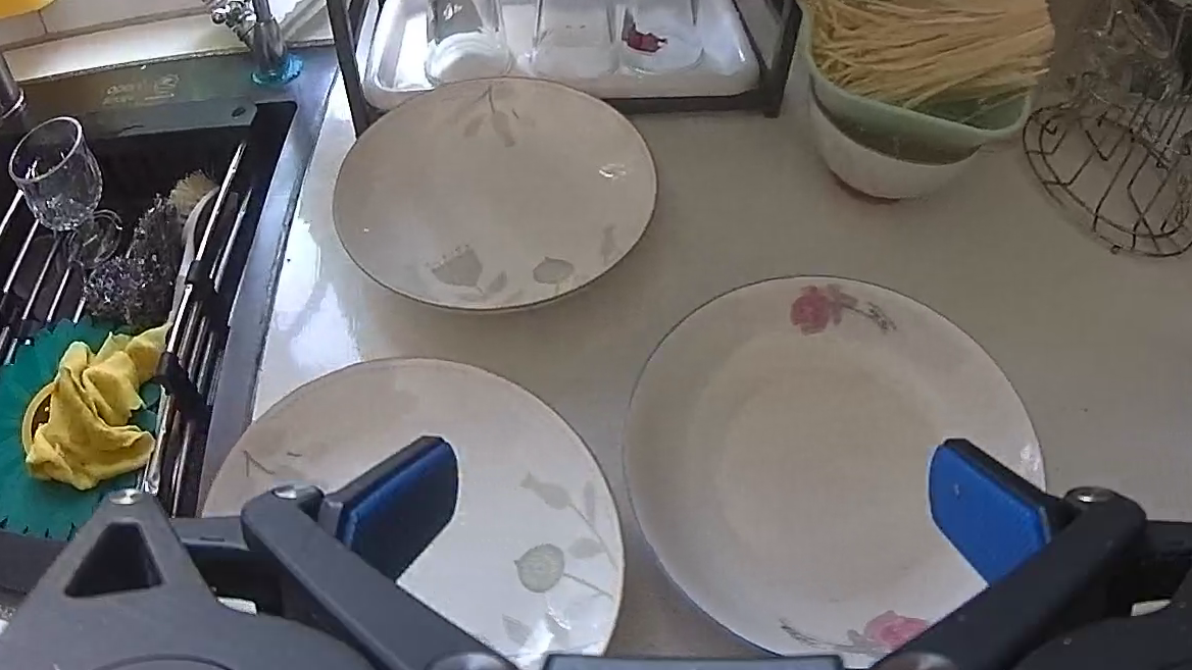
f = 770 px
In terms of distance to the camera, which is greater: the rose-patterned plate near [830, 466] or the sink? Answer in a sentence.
Comparing the sink and the rose-patterned plate near [830, 466], the more distant object is the sink.
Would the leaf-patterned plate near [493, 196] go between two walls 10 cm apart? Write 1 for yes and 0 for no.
0
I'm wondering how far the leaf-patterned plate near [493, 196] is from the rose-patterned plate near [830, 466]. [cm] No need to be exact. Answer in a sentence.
The direct distance between the rose-patterned plate near [830, 466] and the leaf-patterned plate near [493, 196] works out to 25 cm.
